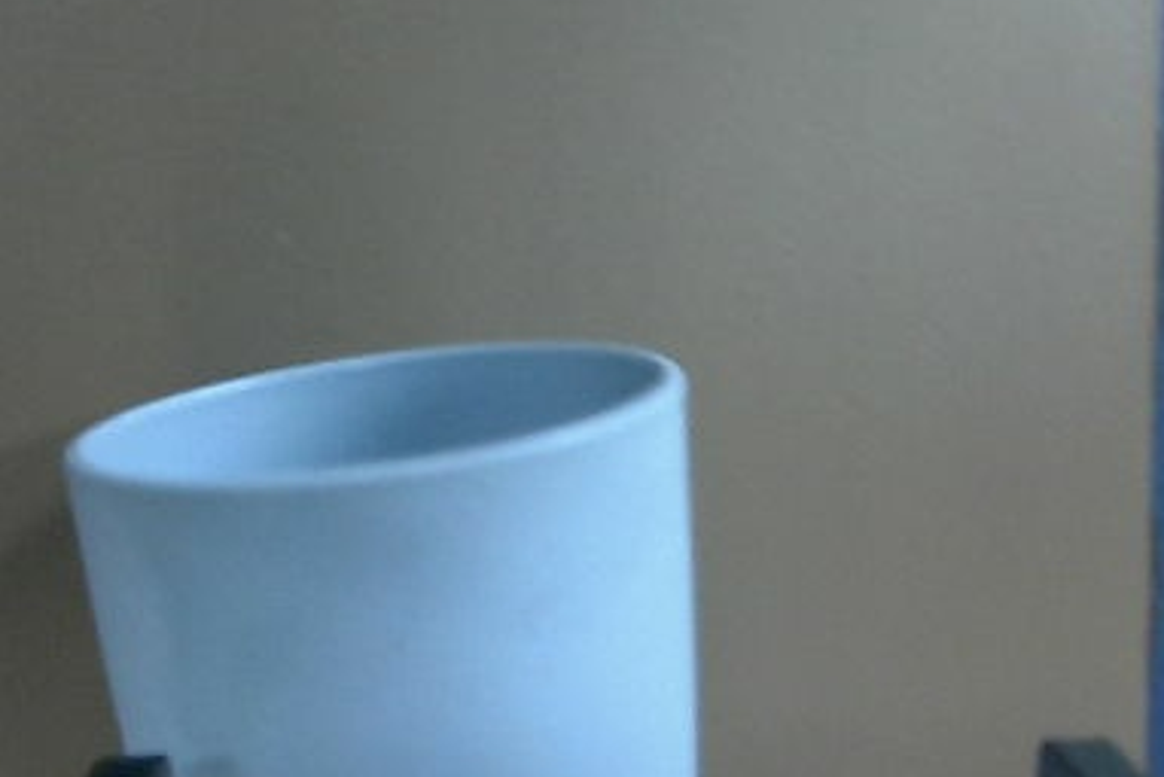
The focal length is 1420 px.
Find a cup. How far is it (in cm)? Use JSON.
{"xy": [394, 586], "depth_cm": 15.0}
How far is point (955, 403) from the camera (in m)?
0.258
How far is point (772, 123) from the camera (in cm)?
24.7
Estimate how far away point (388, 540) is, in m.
0.149
